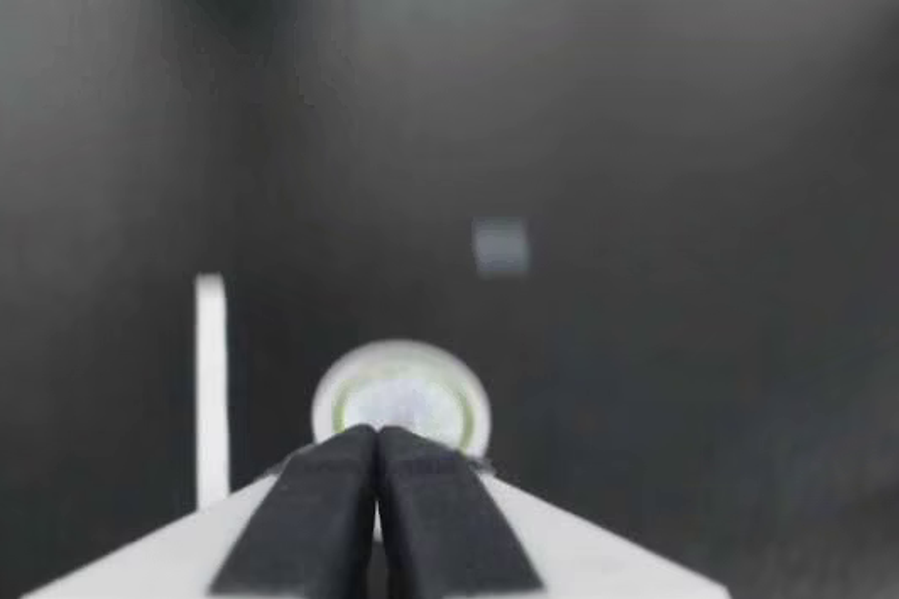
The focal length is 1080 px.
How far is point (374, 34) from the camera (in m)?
0.46
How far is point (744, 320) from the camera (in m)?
0.37
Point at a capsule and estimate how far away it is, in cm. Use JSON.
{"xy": [401, 396], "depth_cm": 35.0}
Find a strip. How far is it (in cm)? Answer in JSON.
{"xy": [210, 390], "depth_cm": 35.2}
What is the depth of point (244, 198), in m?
0.40
